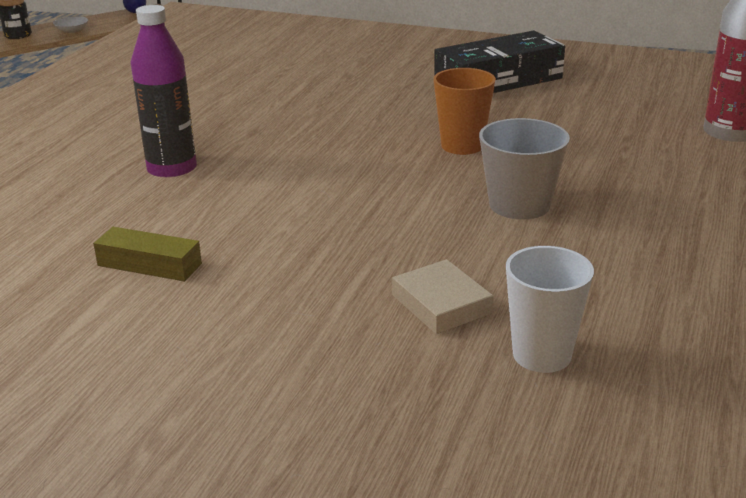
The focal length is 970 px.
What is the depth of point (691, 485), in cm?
67.1
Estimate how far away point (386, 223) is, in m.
1.002
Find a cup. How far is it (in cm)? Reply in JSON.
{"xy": [522, 173], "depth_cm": 96.8}
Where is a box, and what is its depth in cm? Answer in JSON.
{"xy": [507, 59], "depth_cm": 129.5}
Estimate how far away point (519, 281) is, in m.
0.745
